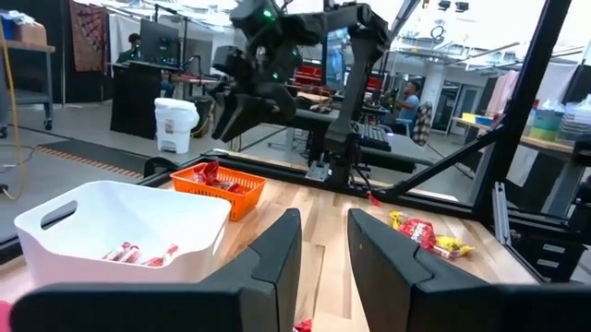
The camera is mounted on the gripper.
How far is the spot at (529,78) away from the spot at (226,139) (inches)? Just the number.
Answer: 25.4
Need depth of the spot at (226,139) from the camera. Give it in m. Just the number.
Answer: 0.462
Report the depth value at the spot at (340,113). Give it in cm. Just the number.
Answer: 73.3
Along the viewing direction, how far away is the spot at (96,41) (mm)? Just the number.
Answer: 5131
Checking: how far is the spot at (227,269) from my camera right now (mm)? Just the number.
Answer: 64
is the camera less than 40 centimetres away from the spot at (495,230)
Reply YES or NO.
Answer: NO.
